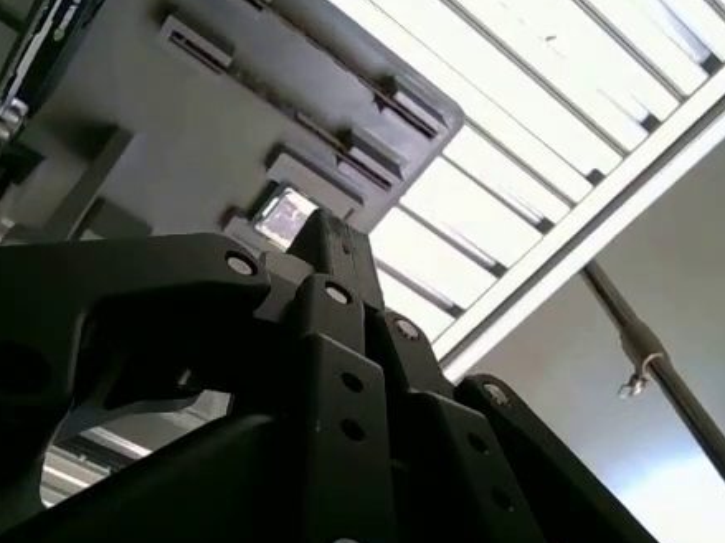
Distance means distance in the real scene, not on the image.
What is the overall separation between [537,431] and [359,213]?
27.5 cm

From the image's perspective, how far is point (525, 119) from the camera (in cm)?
37.0

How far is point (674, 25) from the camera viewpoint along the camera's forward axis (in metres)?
0.351

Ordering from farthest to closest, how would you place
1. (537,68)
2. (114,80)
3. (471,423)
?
(537,68), (114,80), (471,423)

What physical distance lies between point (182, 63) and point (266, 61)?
4.3 centimetres

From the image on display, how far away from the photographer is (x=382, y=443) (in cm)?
8.3

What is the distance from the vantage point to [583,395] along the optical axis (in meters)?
1.506

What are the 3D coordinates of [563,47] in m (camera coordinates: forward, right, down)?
(0.351, 0.104, -0.117)

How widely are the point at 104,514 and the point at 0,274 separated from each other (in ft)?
0.115

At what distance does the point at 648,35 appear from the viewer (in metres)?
0.351

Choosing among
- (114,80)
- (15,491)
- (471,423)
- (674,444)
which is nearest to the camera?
(15,491)

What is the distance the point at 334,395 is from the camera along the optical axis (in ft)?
0.284

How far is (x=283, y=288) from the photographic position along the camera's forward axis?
0.122 meters

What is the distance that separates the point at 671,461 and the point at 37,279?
69.99 inches

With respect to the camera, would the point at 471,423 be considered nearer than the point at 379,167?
Yes

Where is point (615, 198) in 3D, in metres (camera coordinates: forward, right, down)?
(0.406, 0.151, -0.044)

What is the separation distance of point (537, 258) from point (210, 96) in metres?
0.222

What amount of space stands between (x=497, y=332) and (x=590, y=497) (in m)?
0.351

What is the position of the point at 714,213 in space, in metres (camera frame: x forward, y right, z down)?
(1.278, 0.655, -0.108)

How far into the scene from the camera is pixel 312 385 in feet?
0.285

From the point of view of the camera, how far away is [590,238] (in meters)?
0.413

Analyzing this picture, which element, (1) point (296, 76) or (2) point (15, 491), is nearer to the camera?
(2) point (15, 491)

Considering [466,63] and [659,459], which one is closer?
[466,63]
